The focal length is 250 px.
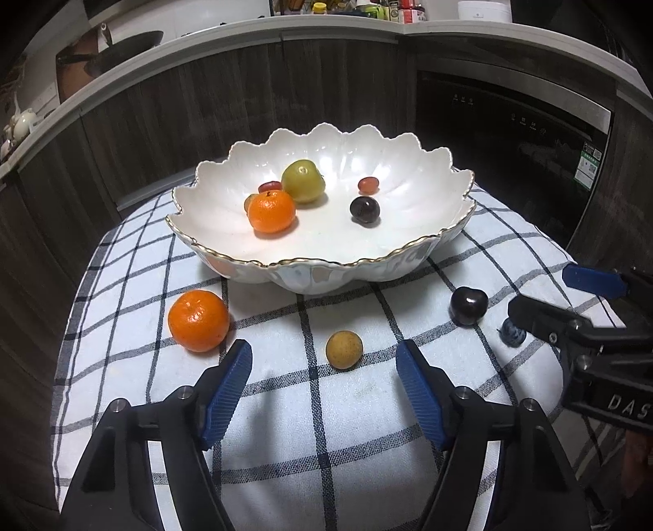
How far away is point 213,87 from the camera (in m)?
0.457

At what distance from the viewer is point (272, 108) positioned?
559mm

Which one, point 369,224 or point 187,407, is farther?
point 369,224

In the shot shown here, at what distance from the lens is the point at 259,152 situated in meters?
0.294

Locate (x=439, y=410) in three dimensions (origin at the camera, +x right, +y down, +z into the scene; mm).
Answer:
(37, 43, 66)

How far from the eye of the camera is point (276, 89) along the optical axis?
1.713ft

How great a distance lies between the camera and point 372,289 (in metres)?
0.190

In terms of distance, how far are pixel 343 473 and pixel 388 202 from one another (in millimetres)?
253

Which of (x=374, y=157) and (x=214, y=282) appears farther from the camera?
(x=374, y=157)

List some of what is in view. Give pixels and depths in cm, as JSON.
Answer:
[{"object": "dark cherry", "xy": [469, 305], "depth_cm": 14.8}, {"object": "green fruit", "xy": [303, 180], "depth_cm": 24.2}, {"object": "tangerine", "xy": [271, 211], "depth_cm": 21.7}, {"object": "small yellow-brown fruit", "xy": [344, 350], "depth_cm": 13.8}, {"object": "white scalloped bowl", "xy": [318, 281], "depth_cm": 13.4}, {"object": "blueberry", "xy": [513, 333], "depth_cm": 13.3}]

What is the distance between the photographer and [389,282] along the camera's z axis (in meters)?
0.193

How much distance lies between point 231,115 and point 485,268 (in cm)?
67.0

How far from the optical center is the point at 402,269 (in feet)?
0.479

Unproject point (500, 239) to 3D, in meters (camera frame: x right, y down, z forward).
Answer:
(0.184, -0.039, 0.212)

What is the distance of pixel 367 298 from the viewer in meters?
0.184

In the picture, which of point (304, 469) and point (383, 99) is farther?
point (383, 99)

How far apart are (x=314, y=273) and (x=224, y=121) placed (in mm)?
643

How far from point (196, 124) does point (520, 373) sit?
773 millimetres
